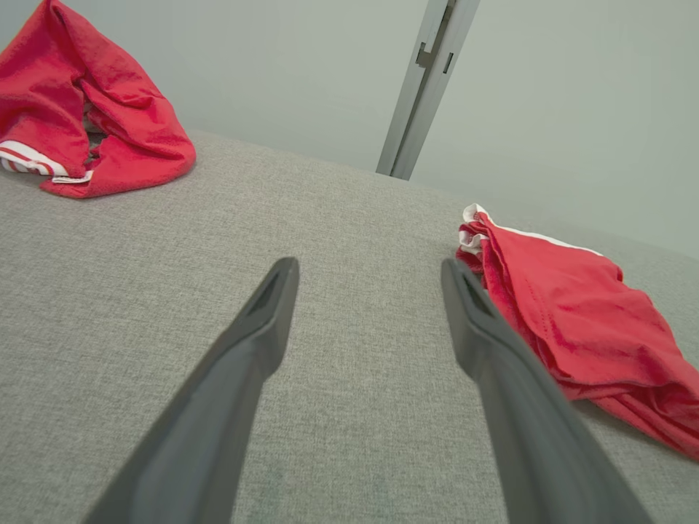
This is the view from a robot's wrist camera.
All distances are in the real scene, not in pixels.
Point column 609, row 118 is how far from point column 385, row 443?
~32 in

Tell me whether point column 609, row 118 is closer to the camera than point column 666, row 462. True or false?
false

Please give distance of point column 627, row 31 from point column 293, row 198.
~28 in

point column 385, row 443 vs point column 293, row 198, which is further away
point column 293, row 198

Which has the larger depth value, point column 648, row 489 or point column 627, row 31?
point column 627, row 31

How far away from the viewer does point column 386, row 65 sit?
~24 in

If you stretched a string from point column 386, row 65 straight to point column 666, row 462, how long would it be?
~25 in

